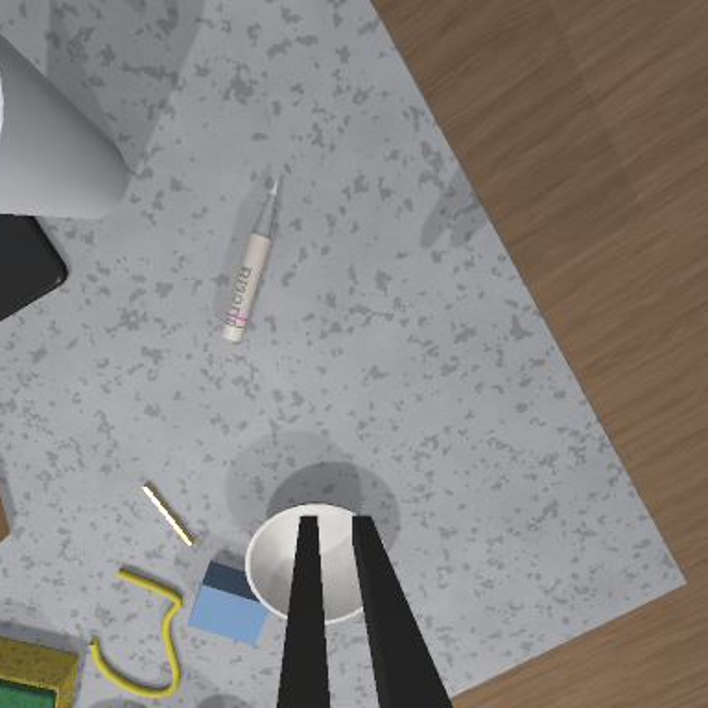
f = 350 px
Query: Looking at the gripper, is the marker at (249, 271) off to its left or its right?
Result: Left.
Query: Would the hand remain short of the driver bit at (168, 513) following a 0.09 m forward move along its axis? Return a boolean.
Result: True
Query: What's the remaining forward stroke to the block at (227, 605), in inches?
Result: 5 in.
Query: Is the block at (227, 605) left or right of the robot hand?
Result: Left.
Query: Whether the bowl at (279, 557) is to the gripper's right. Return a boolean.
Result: False
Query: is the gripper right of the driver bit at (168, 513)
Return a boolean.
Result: True
